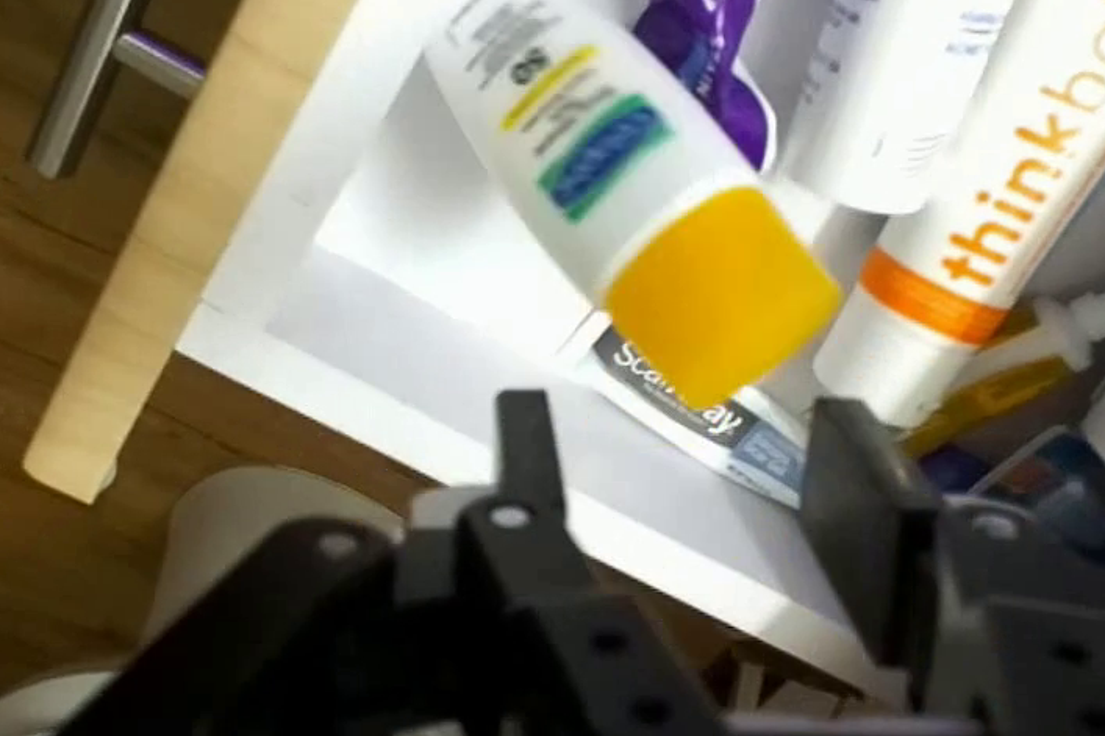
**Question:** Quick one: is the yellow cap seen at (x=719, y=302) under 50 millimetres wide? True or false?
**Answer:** true

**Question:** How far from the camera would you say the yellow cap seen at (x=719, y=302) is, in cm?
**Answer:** 22.1 centimetres

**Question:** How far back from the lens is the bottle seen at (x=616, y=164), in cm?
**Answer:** 22.6 centimetres

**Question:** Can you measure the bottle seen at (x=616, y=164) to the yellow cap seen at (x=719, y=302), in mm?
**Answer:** 34 millimetres

